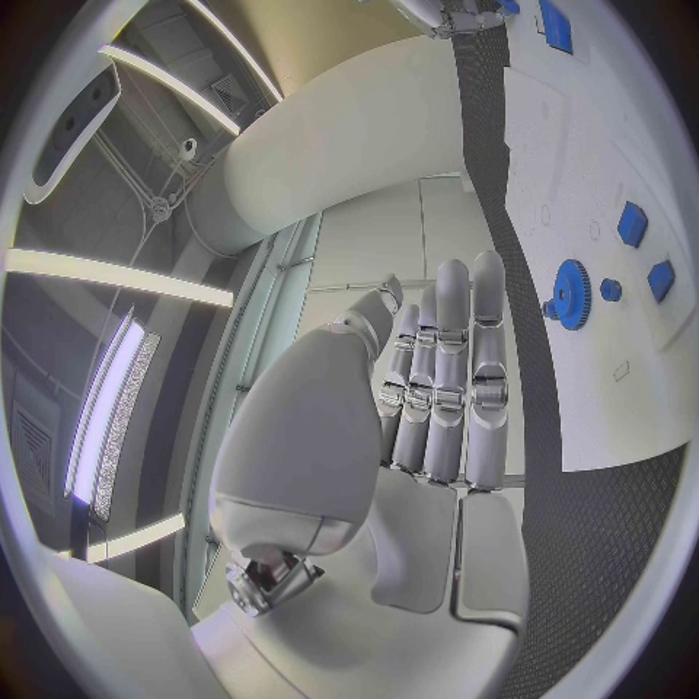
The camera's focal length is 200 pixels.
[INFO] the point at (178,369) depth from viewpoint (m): 1.3
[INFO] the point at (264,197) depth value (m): 1.2
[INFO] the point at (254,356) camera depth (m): 1.8
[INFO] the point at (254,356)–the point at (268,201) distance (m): 1.1
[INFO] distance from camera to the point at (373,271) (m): 1.3
